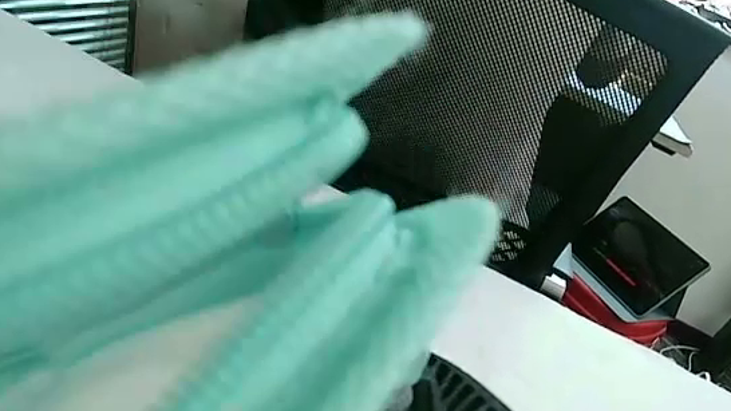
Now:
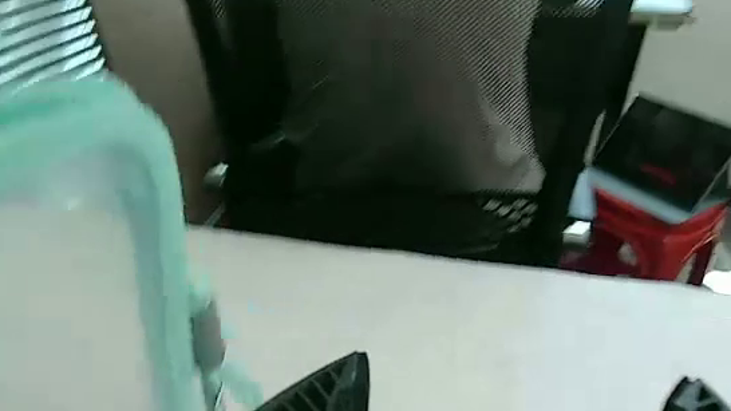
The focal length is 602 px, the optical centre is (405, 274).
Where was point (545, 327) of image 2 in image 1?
[531, 343]
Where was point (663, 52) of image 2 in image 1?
[653, 171]
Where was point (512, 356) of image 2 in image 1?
[494, 358]
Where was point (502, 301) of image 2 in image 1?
[495, 304]
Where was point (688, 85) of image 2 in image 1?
[664, 209]
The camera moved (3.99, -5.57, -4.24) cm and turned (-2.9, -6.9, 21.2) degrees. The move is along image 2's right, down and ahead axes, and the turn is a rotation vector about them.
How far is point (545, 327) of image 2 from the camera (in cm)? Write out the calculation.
Same point in image 1: (531, 343)
Lens distortion: small
Corrected for the turn = (531, 343) rotated by (2.9, 6.9, -21.2) degrees = (619, 249)
Parallax in y = 249 - 327 = -78 px
Pixels from centre = 249 - 274 = -25 px
Depth = (focal length * move down - pixels from centre * move ahead) / parallax = (602 * (-5.57) - (-25) * (-4.24)) / (-78) = (-3353.14 - 106) / (-78) = -3459.14 / (-78) = 44.3 cm
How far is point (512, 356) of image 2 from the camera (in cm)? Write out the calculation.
Same point in image 1: (494, 358)
Lens distortion: small
Corrected for the turn = (494, 358) rotated by (2.9, 6.9, -21.2) degrees = (587, 278)
Parallax in y = 278 - 356 = -78 px
Pixels from centre = 278 - 274 = 4 px
Depth = (focal length * move down - pixels from centre * move ahead) / parallax = (602 * (-5.57) - 4 * (-4.24)) / (-78) = (-3353.14 - (-16.96)) / (-78) = -3336.18 / (-78) = 42.8 cm
